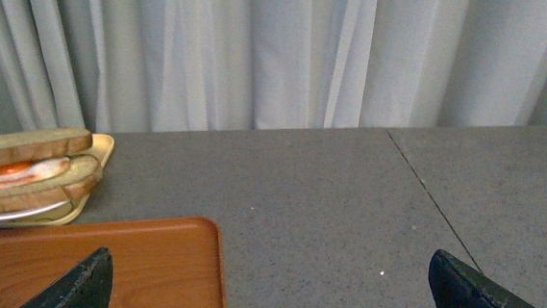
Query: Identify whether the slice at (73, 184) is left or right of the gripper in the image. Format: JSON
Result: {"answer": "left"}
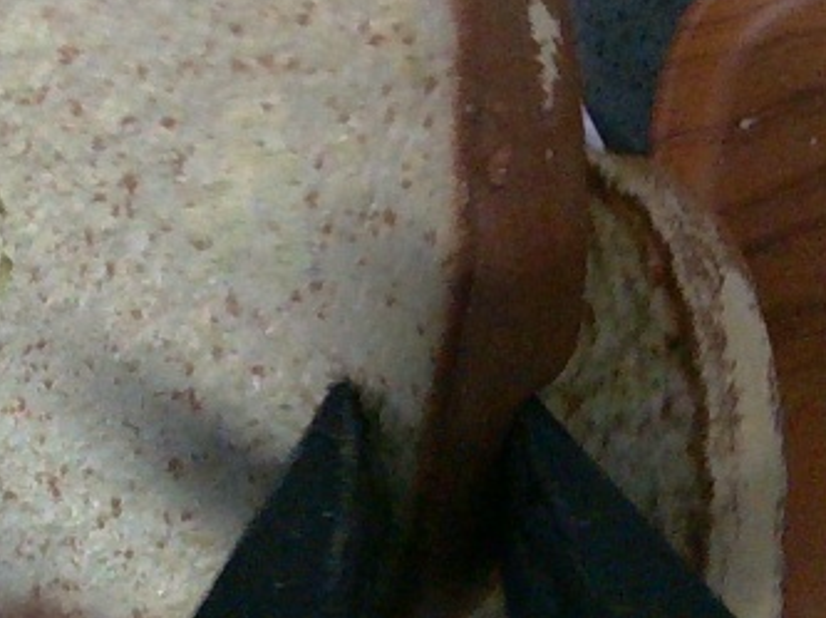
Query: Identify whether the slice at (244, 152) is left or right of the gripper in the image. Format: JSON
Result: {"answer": "left"}
